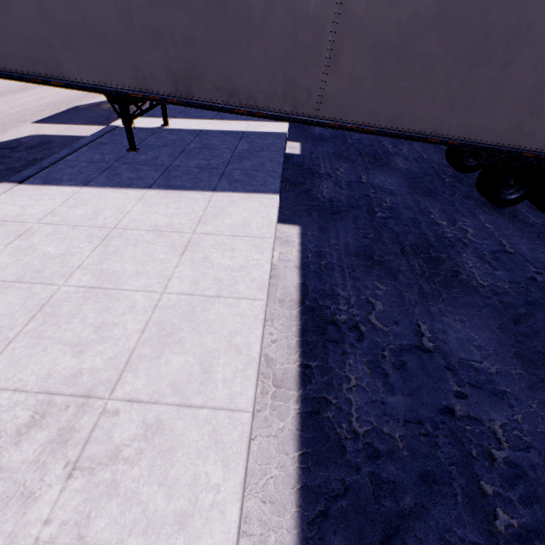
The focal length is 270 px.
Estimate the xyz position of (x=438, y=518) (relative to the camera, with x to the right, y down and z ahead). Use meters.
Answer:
(1.40, 2.07, 2.29)

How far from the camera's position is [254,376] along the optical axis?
2525 mm

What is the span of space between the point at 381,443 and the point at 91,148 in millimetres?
8357

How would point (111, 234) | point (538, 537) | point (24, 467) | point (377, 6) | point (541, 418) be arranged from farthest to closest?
point (377, 6) > point (111, 234) > point (541, 418) > point (538, 537) > point (24, 467)

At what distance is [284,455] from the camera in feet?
8.28

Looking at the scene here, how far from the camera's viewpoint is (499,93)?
5184mm

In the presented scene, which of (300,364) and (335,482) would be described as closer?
(335,482)

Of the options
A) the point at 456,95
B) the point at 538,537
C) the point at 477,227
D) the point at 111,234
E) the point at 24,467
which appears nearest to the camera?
the point at 24,467

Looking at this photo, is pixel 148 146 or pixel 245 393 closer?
pixel 245 393

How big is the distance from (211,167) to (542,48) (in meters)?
6.37

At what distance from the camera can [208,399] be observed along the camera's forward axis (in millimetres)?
2363

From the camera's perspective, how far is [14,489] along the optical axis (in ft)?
6.20

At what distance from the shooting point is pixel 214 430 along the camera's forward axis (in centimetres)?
219

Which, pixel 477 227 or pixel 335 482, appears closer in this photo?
pixel 335 482

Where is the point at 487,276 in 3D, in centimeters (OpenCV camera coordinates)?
(374, 7, 474)

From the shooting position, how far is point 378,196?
6648mm

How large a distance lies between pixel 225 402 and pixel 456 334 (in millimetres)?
3267

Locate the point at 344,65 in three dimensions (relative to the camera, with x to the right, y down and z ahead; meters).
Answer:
(1.34, -3.86, 5.08)

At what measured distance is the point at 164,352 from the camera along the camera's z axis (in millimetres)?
2684

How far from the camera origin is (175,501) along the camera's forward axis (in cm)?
186

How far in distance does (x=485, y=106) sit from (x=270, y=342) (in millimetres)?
6209

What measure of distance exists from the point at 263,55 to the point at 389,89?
2.49m

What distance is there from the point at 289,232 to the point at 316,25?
360 cm
